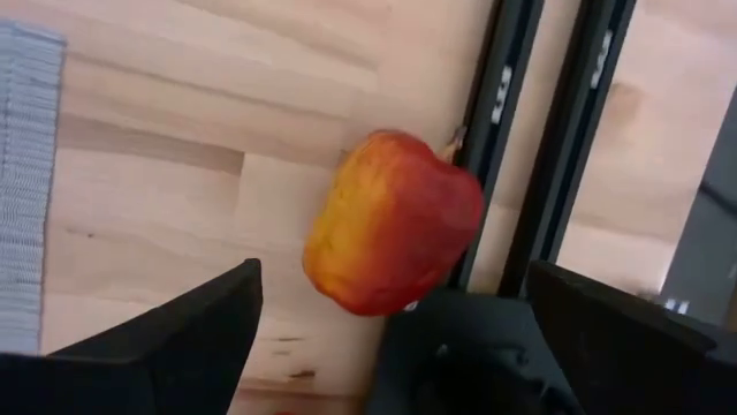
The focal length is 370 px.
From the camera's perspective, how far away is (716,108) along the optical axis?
262 millimetres

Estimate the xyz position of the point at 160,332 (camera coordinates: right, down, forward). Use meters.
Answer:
(-0.036, 0.021, 0.064)

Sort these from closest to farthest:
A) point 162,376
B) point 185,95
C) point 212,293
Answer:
point 162,376 → point 212,293 → point 185,95

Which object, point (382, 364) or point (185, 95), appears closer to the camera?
point (185, 95)

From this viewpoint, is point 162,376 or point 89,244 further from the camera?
point 89,244

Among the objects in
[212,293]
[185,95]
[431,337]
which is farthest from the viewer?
[431,337]

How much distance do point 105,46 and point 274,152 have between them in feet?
0.305

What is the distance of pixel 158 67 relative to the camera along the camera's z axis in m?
0.184

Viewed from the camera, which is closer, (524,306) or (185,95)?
(185,95)

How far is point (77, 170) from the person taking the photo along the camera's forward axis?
185 mm

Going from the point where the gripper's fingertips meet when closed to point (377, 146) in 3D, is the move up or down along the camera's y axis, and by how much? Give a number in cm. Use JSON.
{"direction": "up", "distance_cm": 4.5}

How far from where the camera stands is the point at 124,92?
183 millimetres

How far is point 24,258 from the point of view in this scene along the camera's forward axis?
0.614 ft

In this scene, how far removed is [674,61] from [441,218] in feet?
0.740

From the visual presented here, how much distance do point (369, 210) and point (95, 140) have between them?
0.145m

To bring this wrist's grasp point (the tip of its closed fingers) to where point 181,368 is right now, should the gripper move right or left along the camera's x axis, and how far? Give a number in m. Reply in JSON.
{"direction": "left", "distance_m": 0.044}

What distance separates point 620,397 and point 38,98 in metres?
0.248

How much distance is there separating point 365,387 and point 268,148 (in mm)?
163

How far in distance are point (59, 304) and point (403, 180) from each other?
19.3 cm

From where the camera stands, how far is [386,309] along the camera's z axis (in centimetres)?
17.0

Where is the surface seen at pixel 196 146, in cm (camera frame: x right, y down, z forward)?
(-8.9, -3.3, 19.5)

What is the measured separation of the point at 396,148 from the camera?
0.501ft

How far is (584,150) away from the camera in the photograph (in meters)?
0.224

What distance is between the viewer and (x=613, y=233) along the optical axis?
26.2cm

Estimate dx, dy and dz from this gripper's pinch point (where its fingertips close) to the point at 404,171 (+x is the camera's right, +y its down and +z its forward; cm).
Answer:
(0.4, -3.4, 3.8)

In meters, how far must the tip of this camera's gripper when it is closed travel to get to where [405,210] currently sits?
0.043

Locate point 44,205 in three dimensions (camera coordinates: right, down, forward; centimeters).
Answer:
(-16.2, -0.2, 18.5)
